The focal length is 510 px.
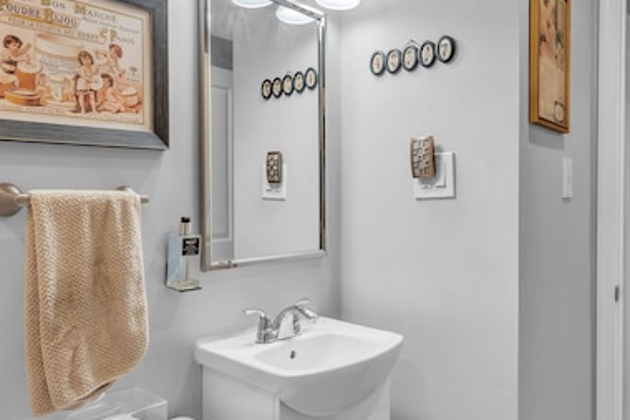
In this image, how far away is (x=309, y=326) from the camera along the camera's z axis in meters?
1.66

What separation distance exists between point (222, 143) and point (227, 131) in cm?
4

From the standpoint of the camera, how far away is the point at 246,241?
1.55m

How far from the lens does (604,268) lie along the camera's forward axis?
6.44ft

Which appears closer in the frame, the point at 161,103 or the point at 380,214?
the point at 161,103

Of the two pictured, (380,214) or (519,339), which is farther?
(380,214)

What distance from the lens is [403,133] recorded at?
1677 mm

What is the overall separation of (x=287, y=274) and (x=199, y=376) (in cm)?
43

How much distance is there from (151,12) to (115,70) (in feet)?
0.62

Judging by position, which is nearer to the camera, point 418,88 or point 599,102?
point 418,88

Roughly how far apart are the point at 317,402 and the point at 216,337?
1.28 ft

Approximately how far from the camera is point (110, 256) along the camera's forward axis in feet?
3.61

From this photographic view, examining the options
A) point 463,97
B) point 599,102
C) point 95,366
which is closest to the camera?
point 95,366

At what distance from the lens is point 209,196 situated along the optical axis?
4.66ft

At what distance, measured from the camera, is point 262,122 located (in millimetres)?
1612

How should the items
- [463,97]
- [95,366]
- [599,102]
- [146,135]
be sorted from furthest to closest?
[599,102], [463,97], [146,135], [95,366]

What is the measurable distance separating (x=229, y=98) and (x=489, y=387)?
1.14 meters

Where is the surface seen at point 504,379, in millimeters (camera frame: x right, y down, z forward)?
(547, 486, 1453)

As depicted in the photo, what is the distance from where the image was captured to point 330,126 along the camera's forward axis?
1.84 metres

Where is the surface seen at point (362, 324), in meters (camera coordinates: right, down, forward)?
(0.17, 0.41, 1.82)

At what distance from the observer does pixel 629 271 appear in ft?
8.83

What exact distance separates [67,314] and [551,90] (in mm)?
1462

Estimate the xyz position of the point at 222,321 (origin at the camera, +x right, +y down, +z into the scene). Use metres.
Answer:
(-0.27, 0.32, 1.49)
